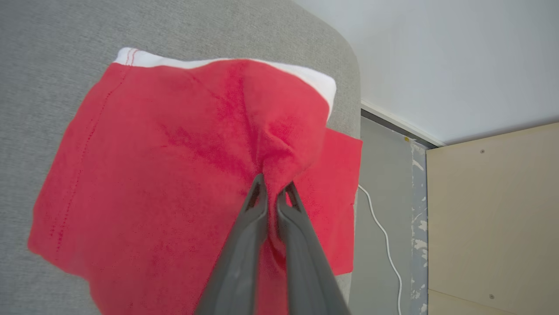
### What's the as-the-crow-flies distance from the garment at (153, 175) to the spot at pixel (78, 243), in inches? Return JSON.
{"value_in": 2.9}

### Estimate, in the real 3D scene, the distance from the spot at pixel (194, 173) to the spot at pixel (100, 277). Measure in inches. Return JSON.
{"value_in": 3.9}

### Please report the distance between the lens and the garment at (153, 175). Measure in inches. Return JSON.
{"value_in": 6.4}

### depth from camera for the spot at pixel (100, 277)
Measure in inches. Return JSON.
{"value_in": 5.8}

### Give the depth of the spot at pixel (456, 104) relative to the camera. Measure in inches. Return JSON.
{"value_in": 25.1}

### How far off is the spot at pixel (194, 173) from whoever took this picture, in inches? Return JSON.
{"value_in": 6.5}

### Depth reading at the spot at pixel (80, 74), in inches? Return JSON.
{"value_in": 6.6}

